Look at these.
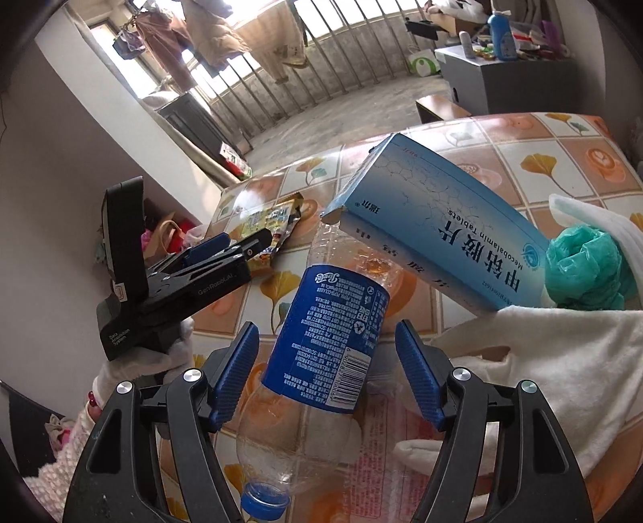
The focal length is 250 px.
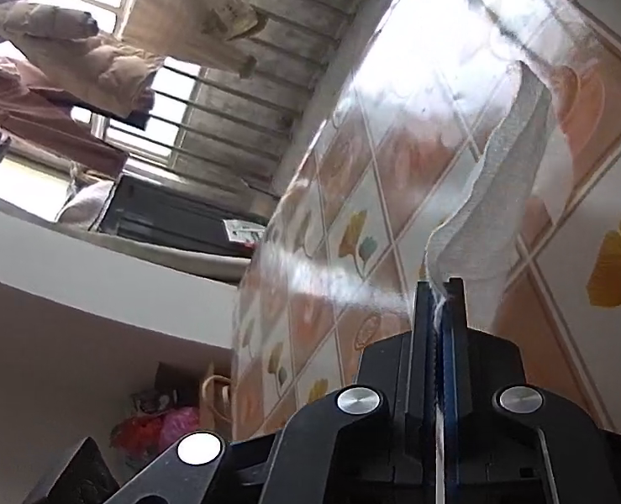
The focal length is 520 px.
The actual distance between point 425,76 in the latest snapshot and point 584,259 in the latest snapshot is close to 22.9 cm.
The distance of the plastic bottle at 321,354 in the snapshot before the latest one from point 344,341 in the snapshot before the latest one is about 1.4 cm.
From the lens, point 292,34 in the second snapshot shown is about 237.6 cm away.
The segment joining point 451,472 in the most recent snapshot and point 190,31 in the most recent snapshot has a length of 248.0 cm.
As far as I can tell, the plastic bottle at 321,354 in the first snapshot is 12.2 cm from the camera.
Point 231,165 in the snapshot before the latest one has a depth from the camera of 139.4 cm.
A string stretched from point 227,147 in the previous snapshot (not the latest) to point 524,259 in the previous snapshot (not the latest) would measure 174.9 cm.
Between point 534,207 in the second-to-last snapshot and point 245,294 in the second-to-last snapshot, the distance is 32.9 cm.
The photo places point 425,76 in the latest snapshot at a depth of 36.9 cm.
